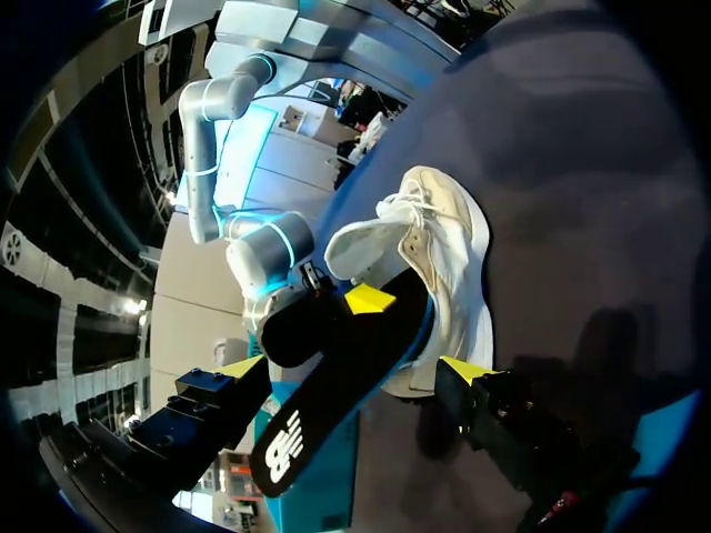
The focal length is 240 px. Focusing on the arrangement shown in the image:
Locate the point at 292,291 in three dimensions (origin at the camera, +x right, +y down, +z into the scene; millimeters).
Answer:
(-92, 29, 347)

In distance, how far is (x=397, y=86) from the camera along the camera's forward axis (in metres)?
0.656

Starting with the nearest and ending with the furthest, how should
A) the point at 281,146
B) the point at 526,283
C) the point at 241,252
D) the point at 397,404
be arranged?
the point at 526,283
the point at 397,404
the point at 241,252
the point at 281,146

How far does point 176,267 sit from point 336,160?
2260 mm

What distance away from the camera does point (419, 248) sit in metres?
0.191

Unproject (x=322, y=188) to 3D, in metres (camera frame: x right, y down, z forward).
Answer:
(-0.365, -1.003, 2.667)

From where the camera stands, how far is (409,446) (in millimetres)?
242

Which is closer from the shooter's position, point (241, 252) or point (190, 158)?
point (241, 252)

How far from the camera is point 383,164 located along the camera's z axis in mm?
506

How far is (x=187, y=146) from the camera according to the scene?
424 mm

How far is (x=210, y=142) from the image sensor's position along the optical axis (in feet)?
1.478

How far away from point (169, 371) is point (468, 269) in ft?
8.409

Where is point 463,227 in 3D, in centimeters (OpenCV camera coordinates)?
(11.2, -4.6, 21.8)

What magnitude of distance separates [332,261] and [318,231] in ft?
2.199

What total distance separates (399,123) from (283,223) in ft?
1.213

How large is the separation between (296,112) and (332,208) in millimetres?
2884

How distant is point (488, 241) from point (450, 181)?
0.292 ft

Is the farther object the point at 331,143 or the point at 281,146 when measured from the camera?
the point at 331,143

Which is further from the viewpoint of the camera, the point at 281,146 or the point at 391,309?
the point at 281,146

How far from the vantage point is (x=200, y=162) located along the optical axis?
454mm

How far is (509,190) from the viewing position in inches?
8.26

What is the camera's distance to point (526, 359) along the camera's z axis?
6.24 inches

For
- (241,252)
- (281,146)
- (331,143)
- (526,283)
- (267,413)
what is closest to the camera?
(526,283)
